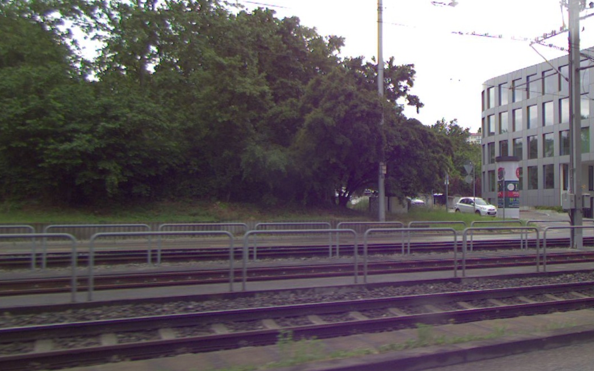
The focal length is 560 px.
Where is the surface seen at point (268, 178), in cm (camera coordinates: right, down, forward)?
(-123, -29, 2699)

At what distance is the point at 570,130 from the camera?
17.4 metres

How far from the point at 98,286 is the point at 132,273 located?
7.85ft

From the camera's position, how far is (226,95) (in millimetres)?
27227

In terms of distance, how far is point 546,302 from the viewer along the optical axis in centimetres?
802

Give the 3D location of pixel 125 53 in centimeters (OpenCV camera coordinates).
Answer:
(-863, -650, 3062)

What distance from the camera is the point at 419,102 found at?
29.3 m

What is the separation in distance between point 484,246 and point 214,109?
550 inches

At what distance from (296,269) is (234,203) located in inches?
660

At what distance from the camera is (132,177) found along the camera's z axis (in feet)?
83.5

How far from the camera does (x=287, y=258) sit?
44.1 feet

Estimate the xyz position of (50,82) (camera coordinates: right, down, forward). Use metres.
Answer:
(-10.02, -4.09, 25.17)

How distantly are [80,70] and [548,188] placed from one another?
49.5 metres

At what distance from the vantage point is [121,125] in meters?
24.5

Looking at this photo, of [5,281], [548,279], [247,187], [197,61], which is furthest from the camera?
[197,61]

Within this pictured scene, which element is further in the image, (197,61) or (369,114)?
(197,61)

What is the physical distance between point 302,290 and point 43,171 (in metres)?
18.0

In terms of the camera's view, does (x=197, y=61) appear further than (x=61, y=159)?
Yes

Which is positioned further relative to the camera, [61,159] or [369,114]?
[369,114]

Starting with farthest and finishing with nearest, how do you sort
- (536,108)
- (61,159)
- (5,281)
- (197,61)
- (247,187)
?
(536,108)
(197,61)
(247,187)
(61,159)
(5,281)

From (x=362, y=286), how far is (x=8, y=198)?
68.1 feet

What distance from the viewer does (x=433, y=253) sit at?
574 inches

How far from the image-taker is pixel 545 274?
10.9 m
